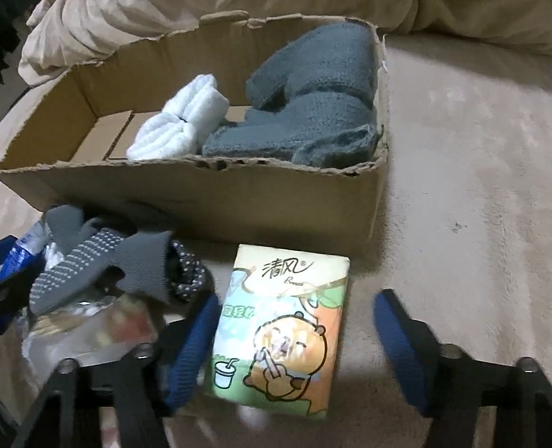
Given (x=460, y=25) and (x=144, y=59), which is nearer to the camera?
(x=144, y=59)

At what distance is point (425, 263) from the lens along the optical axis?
0.397ft

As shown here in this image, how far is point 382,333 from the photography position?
98mm

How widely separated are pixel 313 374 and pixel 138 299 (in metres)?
0.083

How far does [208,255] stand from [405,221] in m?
0.101

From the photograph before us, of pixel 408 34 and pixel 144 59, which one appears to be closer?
pixel 144 59

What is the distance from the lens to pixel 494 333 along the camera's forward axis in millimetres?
94

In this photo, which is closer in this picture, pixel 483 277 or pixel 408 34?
pixel 483 277

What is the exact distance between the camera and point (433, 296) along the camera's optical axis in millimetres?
112

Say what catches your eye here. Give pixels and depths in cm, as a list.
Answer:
- tissue pack (279,327): 9.7 cm
- gray fuzzy cloth (315,98): 11.7 cm
- cardboard box (207,191): 10.0 cm

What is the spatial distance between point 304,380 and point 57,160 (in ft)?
0.823

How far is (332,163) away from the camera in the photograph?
8.2 cm

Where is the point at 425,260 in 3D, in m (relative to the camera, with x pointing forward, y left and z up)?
(0.122, -0.070, -0.017)

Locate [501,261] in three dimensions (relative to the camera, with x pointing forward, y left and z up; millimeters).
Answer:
(110, -110, -19)

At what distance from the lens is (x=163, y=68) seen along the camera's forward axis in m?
0.184

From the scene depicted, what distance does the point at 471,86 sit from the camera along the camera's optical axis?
0.183 m

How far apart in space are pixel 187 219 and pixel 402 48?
0.846 feet

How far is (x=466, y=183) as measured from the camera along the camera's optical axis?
0.137 meters
